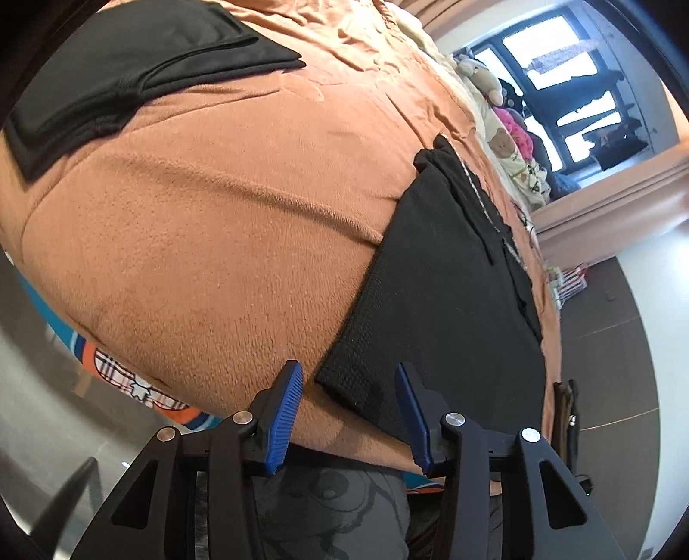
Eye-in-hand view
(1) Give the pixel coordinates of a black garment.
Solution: 452,275
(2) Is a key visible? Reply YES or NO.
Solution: NO
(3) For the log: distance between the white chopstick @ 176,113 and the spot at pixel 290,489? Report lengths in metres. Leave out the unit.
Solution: Not in view
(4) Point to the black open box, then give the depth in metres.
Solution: Not in this picture
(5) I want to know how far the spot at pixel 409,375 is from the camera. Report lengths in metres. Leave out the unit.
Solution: 0.100
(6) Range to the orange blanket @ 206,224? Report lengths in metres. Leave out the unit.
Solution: 0.107
